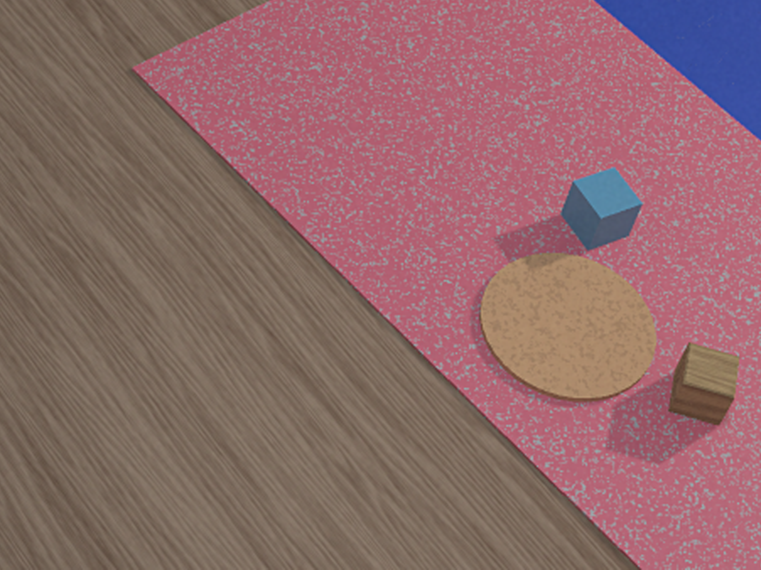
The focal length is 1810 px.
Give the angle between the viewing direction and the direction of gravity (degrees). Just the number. 39
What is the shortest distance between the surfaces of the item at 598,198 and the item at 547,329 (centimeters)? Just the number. 1.0
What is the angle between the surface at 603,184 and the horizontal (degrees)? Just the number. 0
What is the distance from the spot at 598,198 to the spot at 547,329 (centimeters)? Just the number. 9.0
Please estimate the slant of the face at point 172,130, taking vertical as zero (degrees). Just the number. 90
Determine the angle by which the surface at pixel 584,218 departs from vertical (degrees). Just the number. 0
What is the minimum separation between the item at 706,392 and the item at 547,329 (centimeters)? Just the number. 1.4
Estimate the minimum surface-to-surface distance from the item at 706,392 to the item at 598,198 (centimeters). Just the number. 9.5
